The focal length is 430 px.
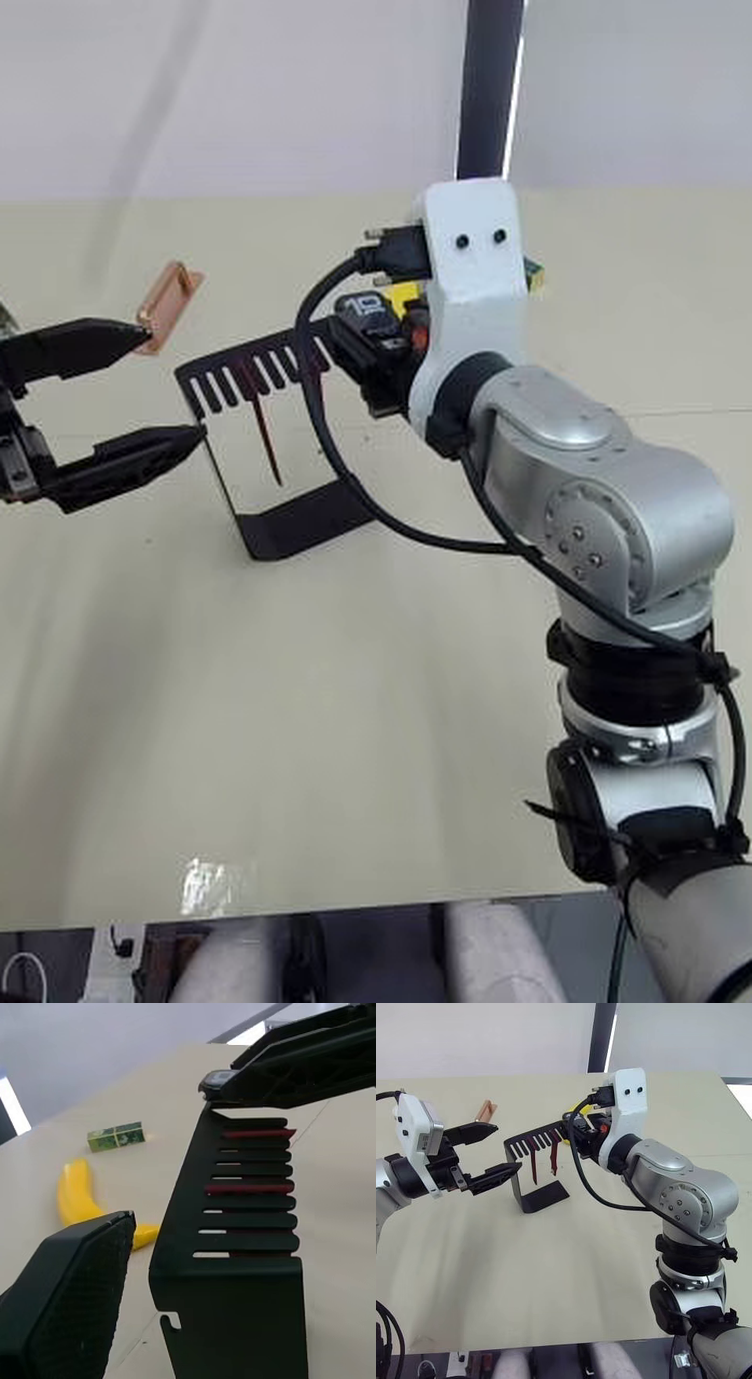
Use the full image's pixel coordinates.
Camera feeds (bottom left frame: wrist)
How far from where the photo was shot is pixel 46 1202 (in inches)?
18.98

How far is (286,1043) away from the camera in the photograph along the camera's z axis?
165 millimetres

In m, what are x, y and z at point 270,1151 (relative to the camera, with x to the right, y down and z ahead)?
(0.031, -0.015, 0.161)

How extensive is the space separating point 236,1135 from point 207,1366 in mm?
88

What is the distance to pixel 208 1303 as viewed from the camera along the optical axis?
12.9 cm

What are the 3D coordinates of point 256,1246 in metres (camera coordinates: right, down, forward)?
(0.020, 0.017, 0.128)

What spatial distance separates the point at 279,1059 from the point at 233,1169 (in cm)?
4.8

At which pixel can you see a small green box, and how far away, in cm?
(115, 1135), 54.8 cm

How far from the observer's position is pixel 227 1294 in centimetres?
12.6

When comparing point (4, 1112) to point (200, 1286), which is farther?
point (4, 1112)

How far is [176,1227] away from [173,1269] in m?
0.017

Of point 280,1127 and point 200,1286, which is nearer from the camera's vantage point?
point 200,1286

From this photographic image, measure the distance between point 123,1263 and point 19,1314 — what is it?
0.123 feet

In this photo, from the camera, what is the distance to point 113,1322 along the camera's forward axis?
0.292 ft

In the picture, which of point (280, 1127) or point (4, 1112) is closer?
point (280, 1127)

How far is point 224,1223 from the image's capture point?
0.453ft

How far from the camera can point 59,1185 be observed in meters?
0.461

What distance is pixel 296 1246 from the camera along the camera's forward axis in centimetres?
12.5
